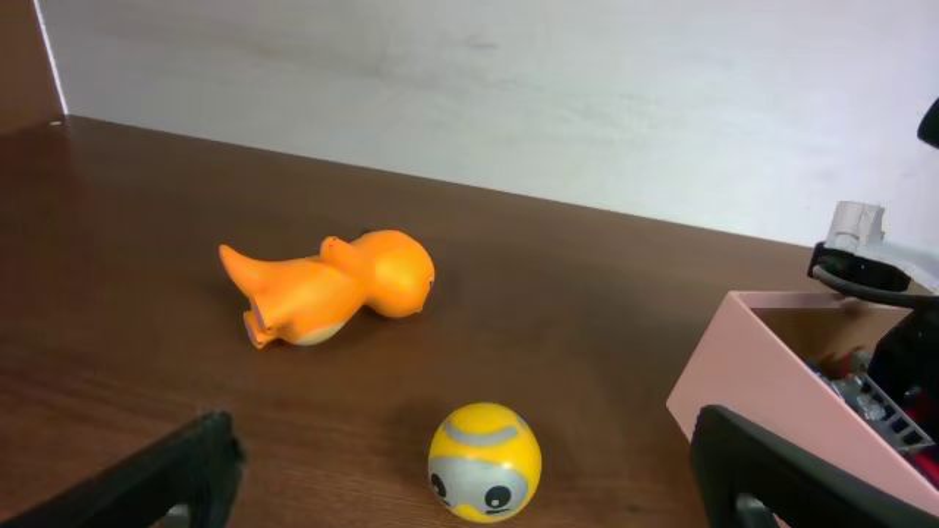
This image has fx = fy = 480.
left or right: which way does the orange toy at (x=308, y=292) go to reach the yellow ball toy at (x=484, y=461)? Right.
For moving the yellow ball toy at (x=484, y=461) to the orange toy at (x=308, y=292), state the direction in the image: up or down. Up.
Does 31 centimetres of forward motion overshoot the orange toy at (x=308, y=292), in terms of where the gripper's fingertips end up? Yes.
